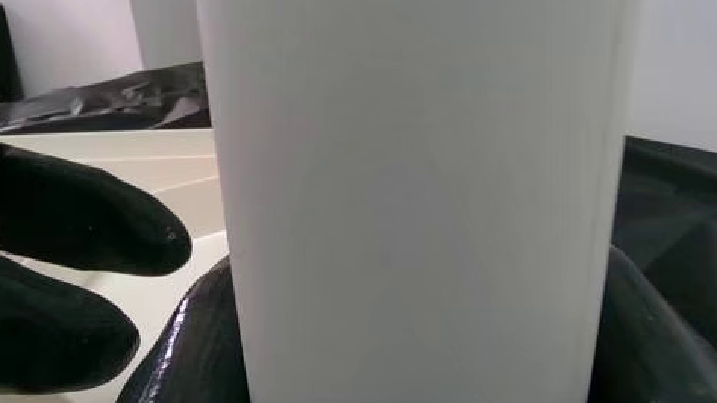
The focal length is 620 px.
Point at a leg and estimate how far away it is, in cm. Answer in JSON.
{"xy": [417, 197], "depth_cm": 5.2}
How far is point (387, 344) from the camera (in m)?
0.05
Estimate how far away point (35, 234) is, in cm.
18.9
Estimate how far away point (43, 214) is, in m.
0.19
